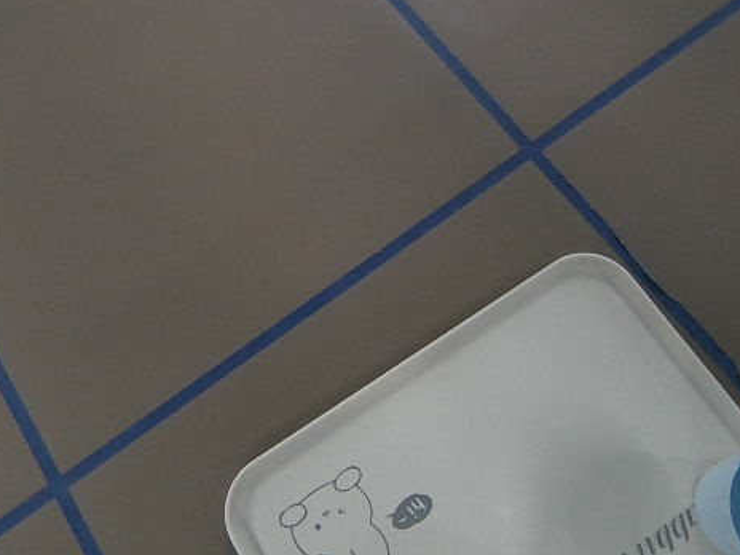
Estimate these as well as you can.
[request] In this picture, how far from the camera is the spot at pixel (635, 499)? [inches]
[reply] The spot at pixel (635, 499) sits about 18.4 in away.
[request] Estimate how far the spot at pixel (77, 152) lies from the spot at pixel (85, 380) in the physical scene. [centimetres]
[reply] About 17.8 cm.
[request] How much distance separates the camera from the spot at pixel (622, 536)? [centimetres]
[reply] About 46.1 cm from the camera.
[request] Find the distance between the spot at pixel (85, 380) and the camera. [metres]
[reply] That's 0.514 m.
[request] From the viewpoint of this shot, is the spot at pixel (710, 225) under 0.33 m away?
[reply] No.
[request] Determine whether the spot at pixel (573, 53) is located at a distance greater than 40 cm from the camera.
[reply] Yes.
